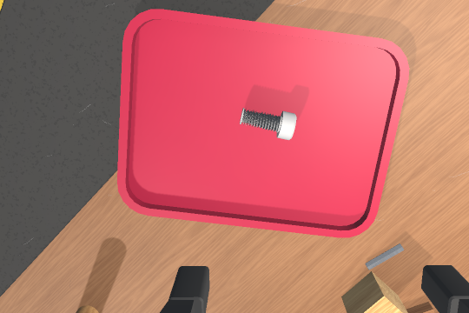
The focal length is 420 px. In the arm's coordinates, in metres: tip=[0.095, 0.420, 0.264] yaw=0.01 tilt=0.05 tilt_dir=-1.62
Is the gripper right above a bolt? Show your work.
Bolt: pixel (271, 122)
Going straight down, the gripper lands at: (272, 117)
Error right in the picture: about -0.001 m
Error up in the picture: about -0.004 m
Picture right, in the arm's axes = (cos(yaw), sin(yaw)) = (cos(0.01), sin(0.01)) = (1.000, 0.010)
Picture up, in the arm's axes = (-sin(yaw), cos(yaw)) = (-0.010, 1.000)
Move = error right * picture right + error up * picture up = -0.001 * (1.000, 0.010) + (-0.004) * (-0.010, 1.000) = (-0.001, -0.004) m
New position = tip + move = (0.095, 0.420) + (-0.001, -0.004) = (0.094, 0.416) m
Length of the move = sqrt((-0.001)^2 + (-0.004)^2) = 0.004 m
Lined up (within 0.02 m)? 0.004 < 0.02, so yes
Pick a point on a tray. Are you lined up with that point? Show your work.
Tray: pixel (242, 163)
Going straight down, the gripper lands at: (272, 117)
Error right in the picture: about -0.026 m
Error up in the picture: about -0.049 m
Picture right, in the arm's axes = (cos(yaw), sin(yaw)) = (cos(0.01), sin(0.01)) = (1.000, 0.010)
Picture up, in the arm's axes = (-sin(yaw), cos(yaw)) = (-0.010, 1.000)
Move = error right * picture right + error up * picture up = -0.026 * (1.000, 0.010) + (-0.049) * (-0.010, 1.000) = (-0.026, -0.049) m
New position = tip + move = (0.095, 0.420) + (-0.026, -0.049) = (0.069, 0.371) m
Length of the move = sqrt((-0.026)^2 + (-0.049)^2) = 0.055 m
Lined up (within 0.02 m)? 0.055 >= 0.02, so no
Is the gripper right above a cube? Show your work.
Cube: pixel (372, 297)
Going straight down, the gripper lands at: (272, 117)
Error right in the picture: about 0.100 m
Error up in the picture: about -0.177 m
Picture right, in the arm's axes = (cos(yaw), sin(yaw)) = (cos(0.01), sin(0.01)) = (1.000, 0.010)
Picture up, in the arm's axes = (-sin(yaw), cos(yaw)) = (-0.010, 1.000)
Move = error right * picture right + error up * picture up = 0.100 * (1.000, 0.010) + (-0.177) * (-0.010, 1.000) = (0.102, -0.176) m
New position = tip + move = (0.095, 0.420) + (0.102, -0.176) = (0.197, 0.244) m
Length of the move = sqrt(0.102^2 + (-0.176)^2) = 0.203 m
Lined up (within 0.02 m)? 0.203 >= 0.02, so no
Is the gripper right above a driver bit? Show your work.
Driver bit: pixel (384, 256)
Going straight down, the gripper lands at: (272, 117)
Error right in the picture: about 0.118 m
Error up in the picture: about -0.147 m
Picture right, in the arm's axes = (cos(yaw), sin(yaw)) = (cos(0.01), sin(0.01)) = (1.000, 0.010)
Picture up, in the arm's axes = (-sin(yaw), cos(yaw)) = (-0.010, 1.000)
Move = error right * picture right + error up * picture up = 0.118 * (1.000, 0.010) + (-0.147) * (-0.010, 1.000) = (0.119, -0.146) m
New position = tip + move = (0.095, 0.420) + (0.119, -0.146) = (0.214, 0.274) m
Length of the move = sqrt(0.119^2 + (-0.146)^2) = 0.188 m
Lined up (within 0.02 m)? 0.188 >= 0.02, so no
